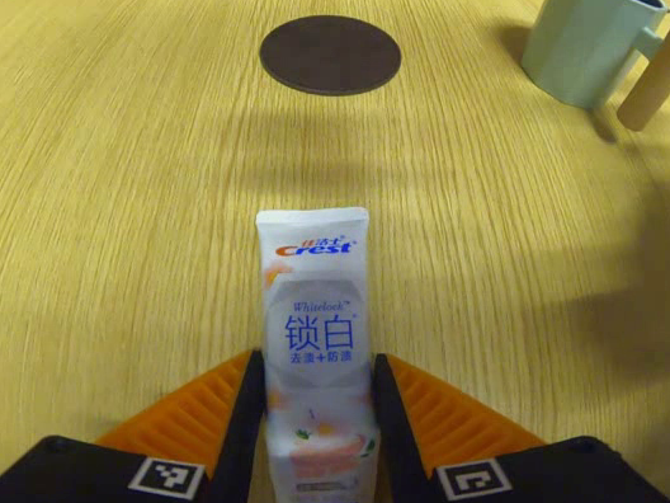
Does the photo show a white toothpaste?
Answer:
yes
